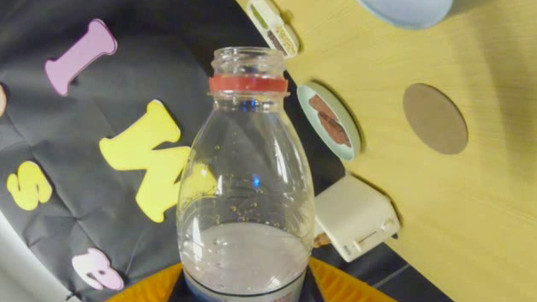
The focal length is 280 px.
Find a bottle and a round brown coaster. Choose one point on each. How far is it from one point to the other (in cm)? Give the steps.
Bottle: at (245, 216), depth ~ 9.6 cm
Round brown coaster: at (435, 119), depth ~ 29.0 cm
Offset in the image plane ~ 25.4 cm
Depth offset = 29.0 - 9.6 = 19.4 cm
Straight-line distance = sqrt(offset in the image plane**2 + depth offset**2) = sqrt(25.4**2 + 19.4**2) = 32.0 cm
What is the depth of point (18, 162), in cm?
88.2
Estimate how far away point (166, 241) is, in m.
0.899
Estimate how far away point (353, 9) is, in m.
0.298
